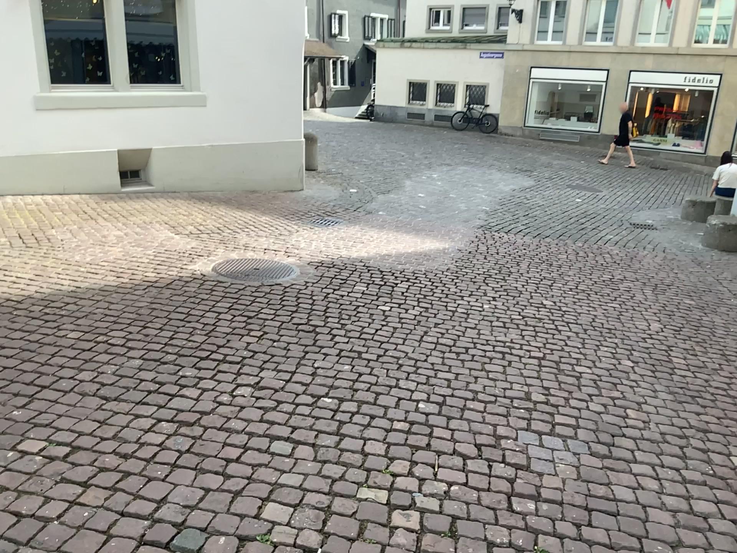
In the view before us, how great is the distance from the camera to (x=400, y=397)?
3.06 metres

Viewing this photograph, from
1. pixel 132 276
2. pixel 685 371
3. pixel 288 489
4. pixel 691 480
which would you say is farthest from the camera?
pixel 132 276

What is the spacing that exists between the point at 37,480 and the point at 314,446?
1.03 meters

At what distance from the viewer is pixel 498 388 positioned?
325 cm

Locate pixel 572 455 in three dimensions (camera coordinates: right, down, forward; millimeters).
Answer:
(921, 780, 2676)

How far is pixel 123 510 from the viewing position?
207 cm

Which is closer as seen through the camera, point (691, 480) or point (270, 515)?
point (270, 515)

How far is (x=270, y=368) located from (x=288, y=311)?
3.06 ft

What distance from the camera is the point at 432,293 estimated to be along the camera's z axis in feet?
15.8

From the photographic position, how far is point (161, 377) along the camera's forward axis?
3039mm

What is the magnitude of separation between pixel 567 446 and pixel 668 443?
52 centimetres

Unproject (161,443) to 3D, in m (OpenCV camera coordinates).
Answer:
(-0.81, 0.67, 2.47)

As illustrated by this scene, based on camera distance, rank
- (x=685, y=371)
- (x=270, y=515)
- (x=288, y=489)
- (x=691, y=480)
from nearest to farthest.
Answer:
(x=270, y=515) < (x=288, y=489) < (x=691, y=480) < (x=685, y=371)

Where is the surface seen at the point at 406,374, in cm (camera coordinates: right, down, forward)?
(24, 53, 332)

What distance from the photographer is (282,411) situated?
2830 mm

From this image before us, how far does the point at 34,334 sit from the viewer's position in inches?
135

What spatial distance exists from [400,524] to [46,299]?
2.97m

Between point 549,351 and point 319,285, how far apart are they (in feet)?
6.01

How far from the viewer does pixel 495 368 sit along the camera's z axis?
138 inches

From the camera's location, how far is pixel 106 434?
2.50 meters

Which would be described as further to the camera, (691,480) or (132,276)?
(132,276)

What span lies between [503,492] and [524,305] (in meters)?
2.52
